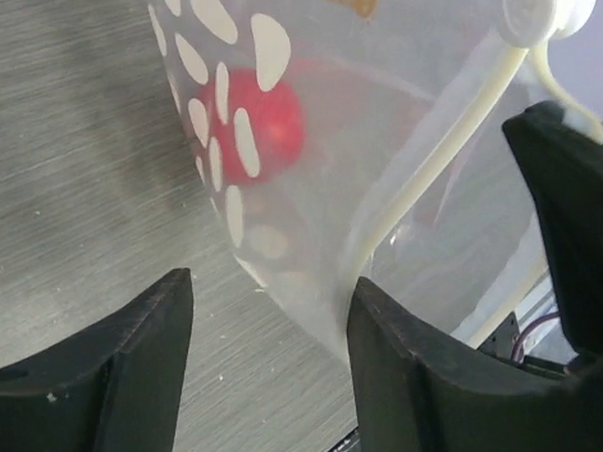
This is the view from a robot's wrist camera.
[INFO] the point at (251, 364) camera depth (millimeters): 419
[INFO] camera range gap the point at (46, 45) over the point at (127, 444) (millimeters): 232
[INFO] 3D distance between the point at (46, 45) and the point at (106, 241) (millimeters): 135
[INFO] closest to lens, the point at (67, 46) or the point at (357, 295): point at (357, 295)
